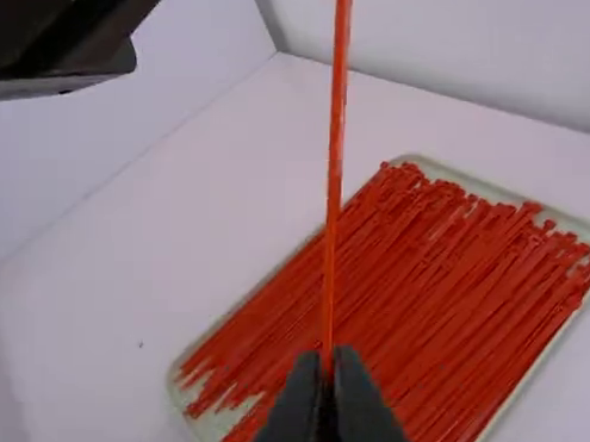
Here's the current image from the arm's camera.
Input: Is the spot at (349, 279) farther from the camera than the spot at (312, 159)? Answer yes or no.
Output: No.
Input: Need depth of the spot at (492, 368) from the camera. Report lengths in inches. A rough figure will do.
Output: 14
Input: Estimate how far the spot at (274, 181) lies from the spot at (486, 72) in the physical scene. Report lengths in inches. A rough figure will do.
Output: 12
Input: Determine the additional camera distance of the spot at (486, 72) over the spot at (200, 412). Report lengths in inches. A rough figure will do.
Output: 5
Input: How far is the spot at (274, 181) from me, looking through this camera (inches)? A rough figure will do.
Output: 25
Input: If I'm looking through this camera, how far away is the spot at (426, 262) (inches)? A rough figure will do.
Output: 18
